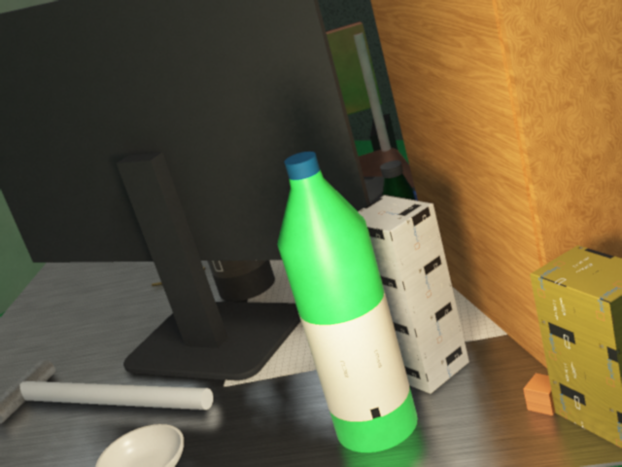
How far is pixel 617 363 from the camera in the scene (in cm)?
76.2

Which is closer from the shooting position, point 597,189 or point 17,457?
point 597,189

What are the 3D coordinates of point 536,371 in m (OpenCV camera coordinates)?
(0.244, 0.149, 0.949)

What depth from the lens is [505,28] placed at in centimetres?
76.8

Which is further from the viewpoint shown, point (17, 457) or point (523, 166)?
point (17, 457)

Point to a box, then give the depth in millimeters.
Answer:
(417,289), 921 millimeters

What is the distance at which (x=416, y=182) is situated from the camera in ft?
3.762

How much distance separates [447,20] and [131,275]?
80.3 centimetres

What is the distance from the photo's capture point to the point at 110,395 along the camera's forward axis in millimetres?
1103

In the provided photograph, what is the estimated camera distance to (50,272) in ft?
5.230

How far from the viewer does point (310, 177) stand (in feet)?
2.655

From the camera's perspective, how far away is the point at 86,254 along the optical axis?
1.227m

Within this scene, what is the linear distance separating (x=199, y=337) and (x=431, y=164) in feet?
1.248

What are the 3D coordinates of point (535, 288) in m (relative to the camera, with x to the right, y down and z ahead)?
(0.209, 0.051, 0.817)

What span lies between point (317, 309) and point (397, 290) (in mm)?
117

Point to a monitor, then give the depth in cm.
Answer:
(171, 152), 106.6 cm

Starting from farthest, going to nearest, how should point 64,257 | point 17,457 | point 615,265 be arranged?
1. point 64,257
2. point 17,457
3. point 615,265

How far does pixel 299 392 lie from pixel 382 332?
21.3 centimetres

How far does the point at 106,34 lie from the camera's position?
1024 millimetres
